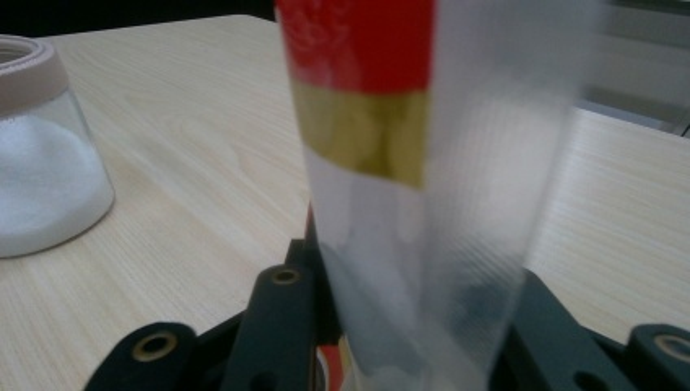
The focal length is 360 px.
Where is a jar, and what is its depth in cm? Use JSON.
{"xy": [39, 178], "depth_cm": 17.4}
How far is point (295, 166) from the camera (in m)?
0.269
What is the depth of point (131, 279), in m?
0.180
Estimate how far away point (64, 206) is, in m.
0.188
